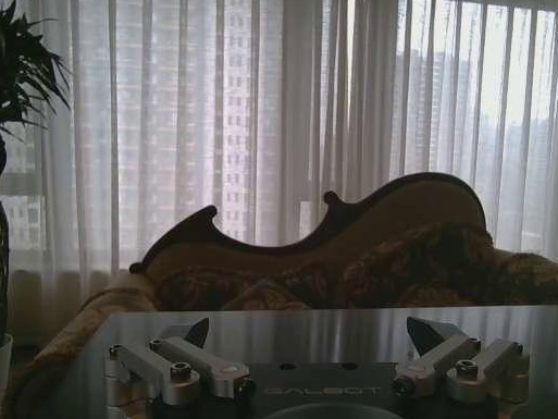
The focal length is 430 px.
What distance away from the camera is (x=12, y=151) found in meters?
2.331

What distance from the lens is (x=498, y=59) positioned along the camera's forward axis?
272.2cm

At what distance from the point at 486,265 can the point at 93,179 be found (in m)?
2.026

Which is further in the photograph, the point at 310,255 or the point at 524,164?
the point at 524,164

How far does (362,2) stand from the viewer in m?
2.574

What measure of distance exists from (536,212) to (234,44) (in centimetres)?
221.8

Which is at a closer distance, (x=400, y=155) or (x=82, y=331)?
(x=82, y=331)

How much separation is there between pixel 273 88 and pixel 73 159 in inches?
46.29

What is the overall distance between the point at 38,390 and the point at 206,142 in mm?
1713

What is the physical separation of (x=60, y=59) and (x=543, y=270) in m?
2.099

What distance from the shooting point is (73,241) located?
238.6 cm

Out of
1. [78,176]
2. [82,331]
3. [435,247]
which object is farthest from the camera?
[78,176]

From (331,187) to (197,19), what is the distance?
1.208 m

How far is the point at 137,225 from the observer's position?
2416 millimetres

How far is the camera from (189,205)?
8.063 ft

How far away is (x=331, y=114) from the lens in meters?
2.568

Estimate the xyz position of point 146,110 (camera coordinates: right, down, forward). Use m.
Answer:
(-0.729, -0.542, 2.386)

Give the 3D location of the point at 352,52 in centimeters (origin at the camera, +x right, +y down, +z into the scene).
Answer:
(43.9, -93.0, 257.5)

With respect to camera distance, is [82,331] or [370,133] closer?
[82,331]

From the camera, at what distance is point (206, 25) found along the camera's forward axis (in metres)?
2.410

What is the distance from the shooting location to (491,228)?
2.740m

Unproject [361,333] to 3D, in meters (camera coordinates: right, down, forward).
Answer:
(0.118, 0.178, 0.606)

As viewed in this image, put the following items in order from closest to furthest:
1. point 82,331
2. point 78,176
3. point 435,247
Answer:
point 82,331 → point 435,247 → point 78,176
